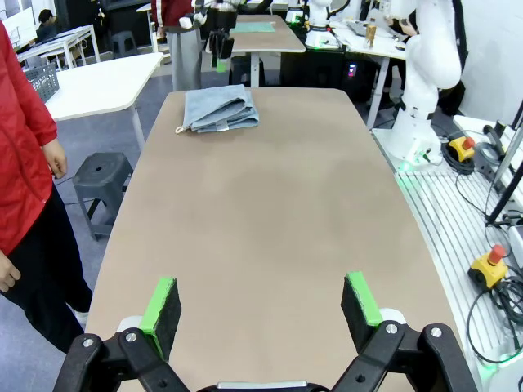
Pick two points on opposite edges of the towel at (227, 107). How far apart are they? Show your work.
Physical size ≈ 19.5 cm
Opposite edges: (184, 113), (253, 104)
Size in pixels = sqrt((253 - 184)^2 + (113 - 104)^2) = 70 px
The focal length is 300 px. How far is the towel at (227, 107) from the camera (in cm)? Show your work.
Depth = focal length * physical size / size in pixels = 300 * 19.5 / 70 = 83.6 cm
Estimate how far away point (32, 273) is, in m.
0.57
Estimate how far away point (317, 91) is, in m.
0.93
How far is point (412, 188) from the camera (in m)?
0.82
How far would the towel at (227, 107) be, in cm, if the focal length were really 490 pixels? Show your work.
Depth = focal length * physical size / size in pixels = 490 * 19.5 / 70 = 136.5 cm
